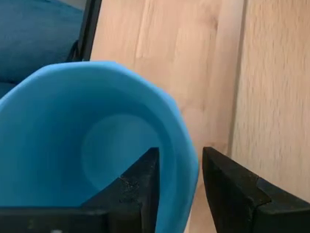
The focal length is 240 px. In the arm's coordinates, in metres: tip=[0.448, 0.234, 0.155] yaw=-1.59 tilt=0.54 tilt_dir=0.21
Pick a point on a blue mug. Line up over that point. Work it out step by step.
Blue mug: pixel (74, 143)
Spot straight below the gripper: (183, 156)
Offset right in the picture ≈ -0.071 m
Offset up in the picture ≈ 0.009 m
Picture right, in the arm's axes = (cos(yaw), sin(yaw)) = (cos(-1.59), sin(-1.59)) = (-0.019, -1.000)
Picture up, in the arm's axes = (-sin(yaw), cos(yaw)) = (1.000, -0.019)
Move = offset right × picture right + offset up × picture up = -0.071 × (-0.019, -1.000) + 0.009 × (1.000, -0.019) = (0.010, 0.071) m
Goal = tip + move = (0.448, 0.234) + (0.010, 0.071) = (0.458, 0.305) m
Length of the move = √(0.010² + 0.071²) = 0.072 m
Lined up before moving (within 0.02 m)? 0.072 ≥ 0.02, so no
